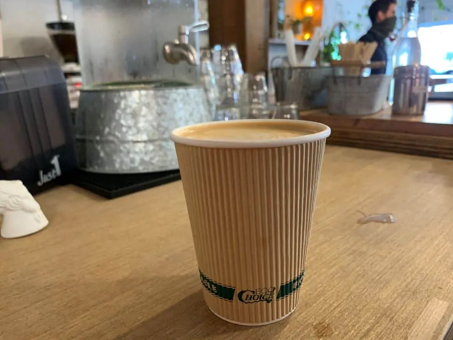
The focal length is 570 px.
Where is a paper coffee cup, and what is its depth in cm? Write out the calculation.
Pixel: (251, 214)
Edges: (251, 119), (251, 324)
Apparent span = 324 - 119 = 205 px
True span ≈ 11.7 cm
Depth = focal length · true span / apparent span = 570 · 11.7 / 205 = 32.5 cm
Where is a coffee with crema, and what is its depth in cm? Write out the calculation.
Pixel: (247, 131)
Edges: (179, 134), (316, 131)
Apparent span = √((316 - 179)² + (134 - 131)²) = 137 px
True span ≈ 8.4 cm
Depth = focal length · true span / apparent span = 570 · 8.4 / 137 = 34.9 cm
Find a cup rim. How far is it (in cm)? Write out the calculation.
Pixel: (253, 143)
Edges: (171, 138), (330, 131)
Apparent span = √((330 - 171)² + (138 - 131)²) = 159 px
True span ≈ 8.6 cm
Depth = focal length · true span / apparent span = 570 · 8.6 / 159 = 30.8 cm
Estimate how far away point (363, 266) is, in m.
0.394
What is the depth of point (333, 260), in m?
0.402
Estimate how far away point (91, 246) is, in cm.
43.3
